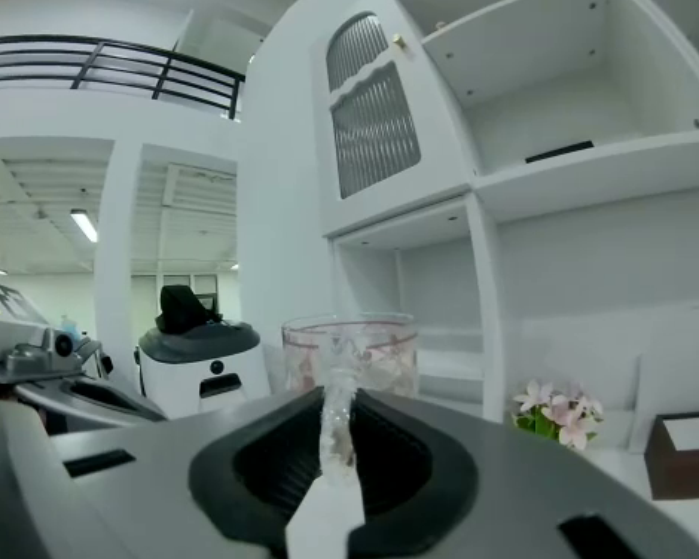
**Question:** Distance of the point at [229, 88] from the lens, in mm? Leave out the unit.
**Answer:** 1847

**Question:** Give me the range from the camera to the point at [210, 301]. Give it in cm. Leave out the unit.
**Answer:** 566.2

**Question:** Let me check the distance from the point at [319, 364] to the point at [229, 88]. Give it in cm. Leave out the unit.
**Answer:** 305.2

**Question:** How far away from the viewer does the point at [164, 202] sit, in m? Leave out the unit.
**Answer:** 2.102

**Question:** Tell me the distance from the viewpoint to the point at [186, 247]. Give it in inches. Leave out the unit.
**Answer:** 156.0

